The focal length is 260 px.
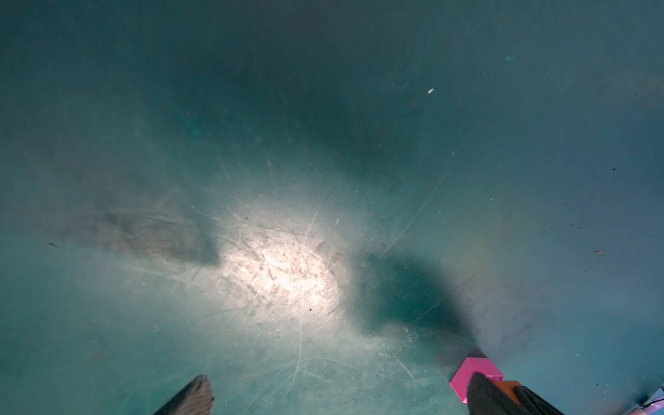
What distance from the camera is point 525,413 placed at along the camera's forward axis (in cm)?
6.6

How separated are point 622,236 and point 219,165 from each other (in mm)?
322

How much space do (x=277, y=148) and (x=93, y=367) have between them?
0.14 m

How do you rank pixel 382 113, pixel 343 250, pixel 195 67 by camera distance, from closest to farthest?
1. pixel 195 67
2. pixel 382 113
3. pixel 343 250

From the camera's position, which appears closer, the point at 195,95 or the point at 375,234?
the point at 195,95

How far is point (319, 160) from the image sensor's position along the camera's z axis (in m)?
0.12

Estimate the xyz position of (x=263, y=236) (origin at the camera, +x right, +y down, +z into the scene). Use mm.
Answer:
(-33, 14, 124)

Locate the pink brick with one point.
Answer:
[471,368]

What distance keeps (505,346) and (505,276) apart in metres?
0.09

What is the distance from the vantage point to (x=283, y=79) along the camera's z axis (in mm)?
103

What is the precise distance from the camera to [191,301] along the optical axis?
12.6cm

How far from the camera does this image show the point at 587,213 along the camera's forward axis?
0.617 feet

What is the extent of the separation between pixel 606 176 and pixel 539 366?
211 mm

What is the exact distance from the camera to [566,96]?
0.470 ft

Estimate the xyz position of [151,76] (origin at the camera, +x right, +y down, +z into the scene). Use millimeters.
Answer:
(-62, -42, 92)

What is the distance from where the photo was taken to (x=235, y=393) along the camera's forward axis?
157mm

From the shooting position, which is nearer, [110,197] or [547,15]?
[110,197]

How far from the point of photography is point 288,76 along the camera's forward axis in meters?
0.10
